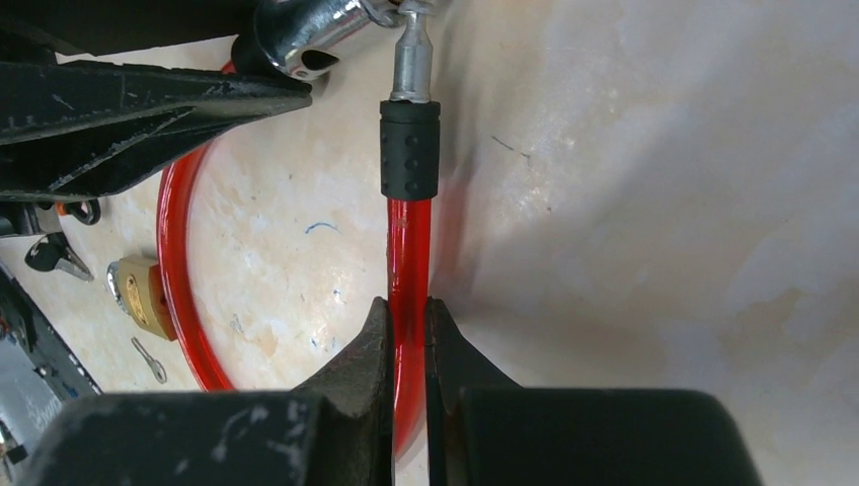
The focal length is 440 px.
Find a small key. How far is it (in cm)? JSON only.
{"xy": [153, 361], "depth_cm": 32.1}
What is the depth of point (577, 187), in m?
0.113
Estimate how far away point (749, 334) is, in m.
0.102
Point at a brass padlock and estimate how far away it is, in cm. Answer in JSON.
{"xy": [135, 284], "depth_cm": 25.6}
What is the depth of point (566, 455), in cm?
3.1
